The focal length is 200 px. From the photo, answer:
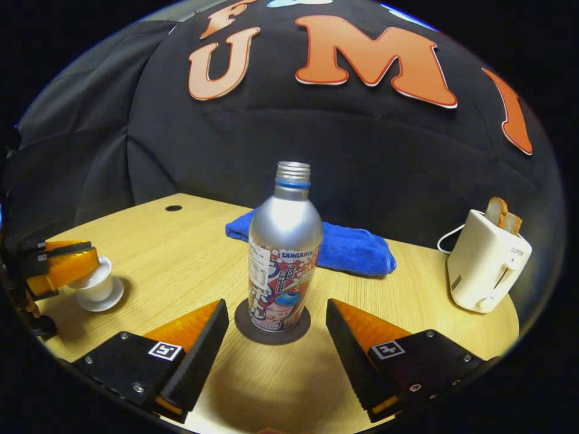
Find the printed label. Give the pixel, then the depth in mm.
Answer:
(283,248), 109 mm

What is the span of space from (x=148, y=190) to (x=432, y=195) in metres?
0.81

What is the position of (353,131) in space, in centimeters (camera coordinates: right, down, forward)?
(11.5, -16.9, 29.5)

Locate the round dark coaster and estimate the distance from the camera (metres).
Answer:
(274, 337), 0.142 metres

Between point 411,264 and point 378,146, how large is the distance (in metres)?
0.24

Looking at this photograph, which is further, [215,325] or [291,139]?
[291,139]

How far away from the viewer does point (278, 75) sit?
289 mm

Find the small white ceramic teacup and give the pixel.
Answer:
(97, 287)

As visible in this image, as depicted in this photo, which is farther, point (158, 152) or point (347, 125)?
point (158, 152)

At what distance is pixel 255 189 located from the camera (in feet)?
1.47

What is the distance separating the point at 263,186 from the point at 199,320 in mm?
369

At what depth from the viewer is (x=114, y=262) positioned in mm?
209

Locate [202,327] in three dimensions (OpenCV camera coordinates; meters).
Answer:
(-0.051, 0.076, 0.091)

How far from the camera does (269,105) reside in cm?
33.0

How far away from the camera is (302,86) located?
0.28 m

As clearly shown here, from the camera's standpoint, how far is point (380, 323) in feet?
0.31

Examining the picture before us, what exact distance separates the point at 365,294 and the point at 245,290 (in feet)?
0.50

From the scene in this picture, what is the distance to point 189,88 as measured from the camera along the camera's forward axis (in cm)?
37.5

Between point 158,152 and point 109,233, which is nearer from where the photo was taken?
point 109,233

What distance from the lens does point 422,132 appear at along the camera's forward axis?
0.787 feet
